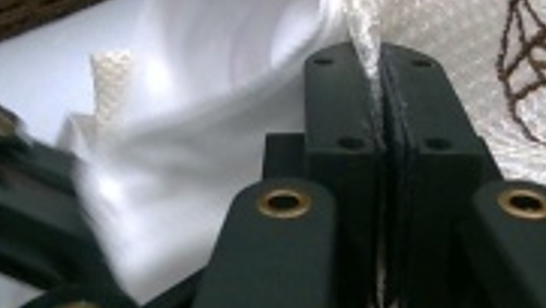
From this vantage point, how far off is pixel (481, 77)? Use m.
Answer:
0.189 meters.
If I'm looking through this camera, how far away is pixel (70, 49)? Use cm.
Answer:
35.9 centimeters.
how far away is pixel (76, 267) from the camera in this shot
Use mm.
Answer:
161 millimeters.
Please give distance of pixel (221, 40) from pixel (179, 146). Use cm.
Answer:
3.3 centimeters.
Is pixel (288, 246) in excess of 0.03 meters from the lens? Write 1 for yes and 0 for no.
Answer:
1
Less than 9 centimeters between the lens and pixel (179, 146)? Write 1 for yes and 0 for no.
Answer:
0
